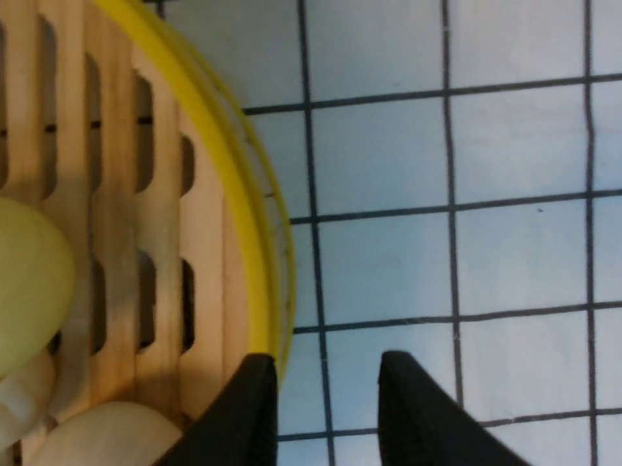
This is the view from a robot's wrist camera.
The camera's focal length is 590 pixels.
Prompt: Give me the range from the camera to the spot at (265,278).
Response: Approximately 150 millimetres.

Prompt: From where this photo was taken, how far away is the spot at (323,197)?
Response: Approximately 207 millimetres.

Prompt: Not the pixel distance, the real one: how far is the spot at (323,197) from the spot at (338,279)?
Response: Approximately 30 millimetres.

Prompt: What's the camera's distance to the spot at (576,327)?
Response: Approximately 212 millimetres.

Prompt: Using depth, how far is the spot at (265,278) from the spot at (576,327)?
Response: Approximately 125 millimetres.

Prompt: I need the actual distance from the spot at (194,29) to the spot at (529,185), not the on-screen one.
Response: Approximately 127 millimetres.

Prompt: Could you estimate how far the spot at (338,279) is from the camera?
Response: Approximately 209 millimetres.

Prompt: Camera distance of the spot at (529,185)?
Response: Approximately 207 millimetres.

